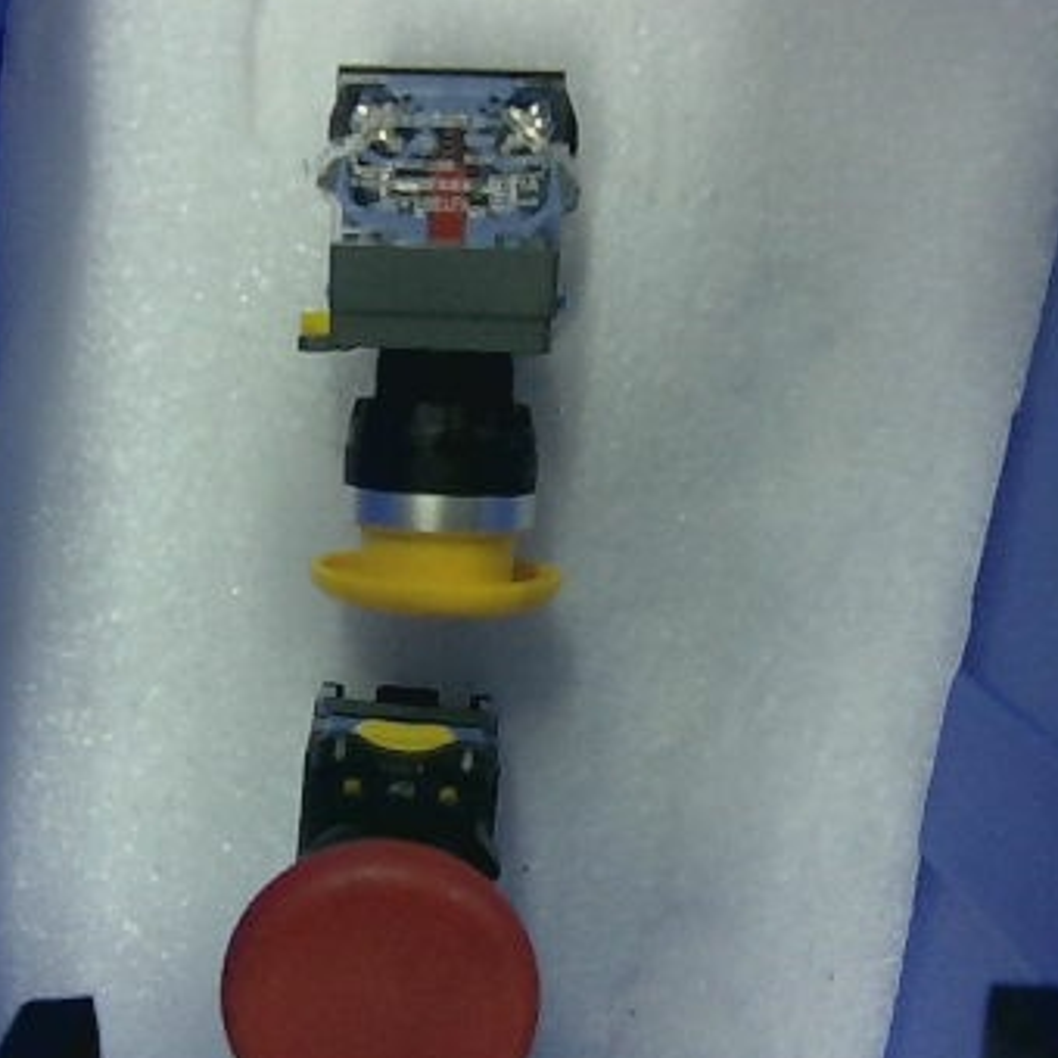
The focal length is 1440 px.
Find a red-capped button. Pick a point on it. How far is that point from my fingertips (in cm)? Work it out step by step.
Where the fingertips would meet: at (531, 1030), depth ~ 16.0 cm
Red-capped button: at (381, 972), depth ~ 17.0 cm
Forward = object depth - fingertip depth = 17.0 - 16.0 = 1.0 cm
Right of the fingertips ~ -1.7 cm
Down from the fingertips ~ -0.3 cm
Straight-line distance = sqrt(forward**2 + right**2 + down**2) = sqrt(1.0**2 + (-1.7)**2 + (-0.3)**2) = 2.0 cm
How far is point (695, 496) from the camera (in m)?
0.24
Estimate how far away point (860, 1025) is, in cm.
25.4
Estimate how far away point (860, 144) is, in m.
0.23
